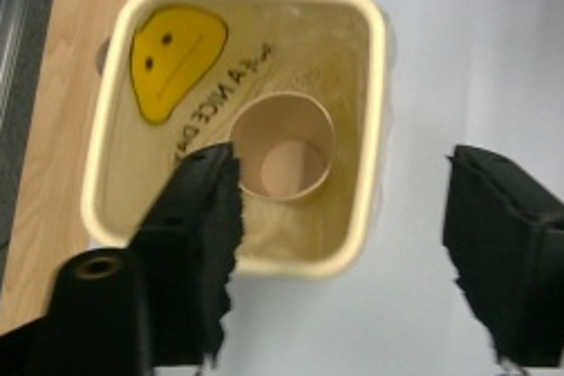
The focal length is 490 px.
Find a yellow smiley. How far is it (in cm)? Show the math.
Pixel: (180, 39)
Opposite edges: (136, 93), (205, 11)
Apparent span = √((205 − 136)² + (93 − 11)²) = 107 px
Physical span ≈ 6.8 cm
Distance = focal length × physical span / apparent span = 490 × 6.8 / 107 = 31.1 cm
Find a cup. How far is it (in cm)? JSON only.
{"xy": [283, 126], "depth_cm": 36.4}
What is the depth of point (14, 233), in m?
0.470
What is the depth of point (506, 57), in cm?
38.5
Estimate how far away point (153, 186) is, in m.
0.331
